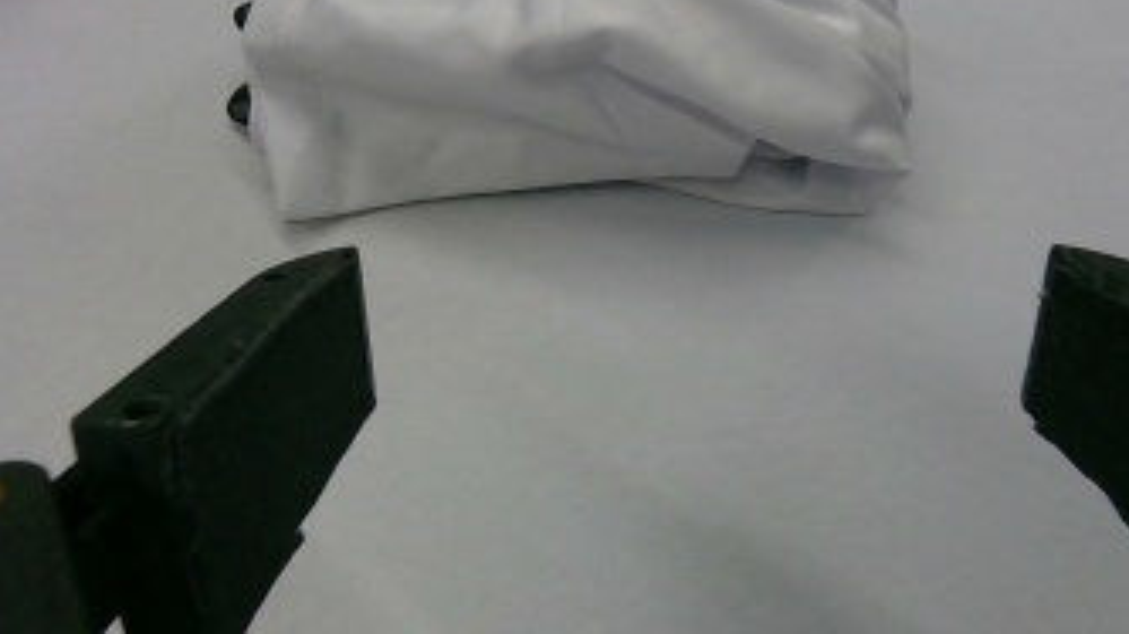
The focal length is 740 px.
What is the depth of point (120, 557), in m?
0.061
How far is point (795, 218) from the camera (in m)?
0.209
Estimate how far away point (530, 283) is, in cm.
19.2
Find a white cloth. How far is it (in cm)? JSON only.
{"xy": [493, 49], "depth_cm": 17.4}
